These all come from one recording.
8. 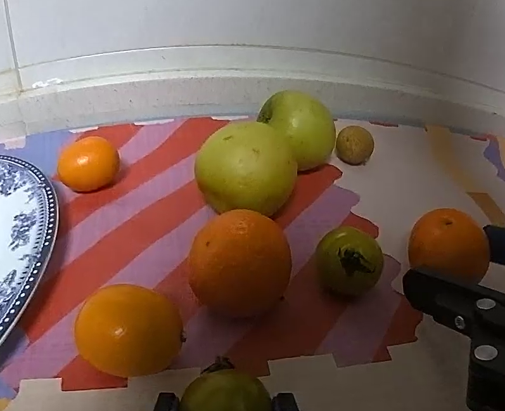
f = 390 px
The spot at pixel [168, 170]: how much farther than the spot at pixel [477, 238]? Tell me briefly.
Close to 7.4 centimetres.

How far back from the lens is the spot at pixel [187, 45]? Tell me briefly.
Depth: 25.8 centimetres.

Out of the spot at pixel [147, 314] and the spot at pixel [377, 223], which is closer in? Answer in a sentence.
The spot at pixel [147, 314] is closer to the camera.

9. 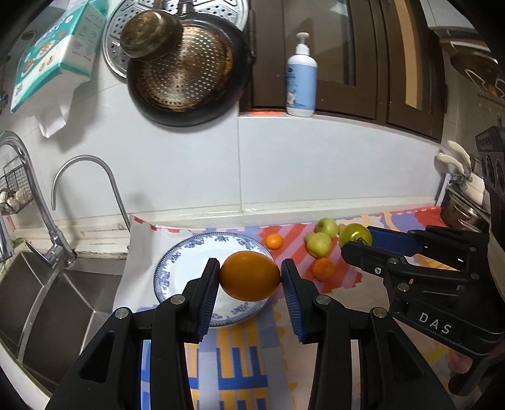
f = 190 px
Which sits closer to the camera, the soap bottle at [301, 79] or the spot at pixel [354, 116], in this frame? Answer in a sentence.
The soap bottle at [301, 79] is closest.

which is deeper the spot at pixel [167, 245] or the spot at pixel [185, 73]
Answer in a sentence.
The more distant is the spot at pixel [167, 245].

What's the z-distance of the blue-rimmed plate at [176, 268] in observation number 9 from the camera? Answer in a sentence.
The camera is 33.7 centimetres from the blue-rimmed plate at [176, 268] in observation number 9.

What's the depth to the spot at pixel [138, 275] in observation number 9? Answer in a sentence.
The spot at pixel [138, 275] in observation number 9 sits about 31.4 centimetres away.

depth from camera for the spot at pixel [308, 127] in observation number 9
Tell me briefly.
Maybe 34.4 centimetres.

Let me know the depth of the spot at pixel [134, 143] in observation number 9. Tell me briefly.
32.3 centimetres.

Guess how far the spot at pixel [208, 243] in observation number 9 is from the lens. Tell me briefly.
Close to 39.5 centimetres.

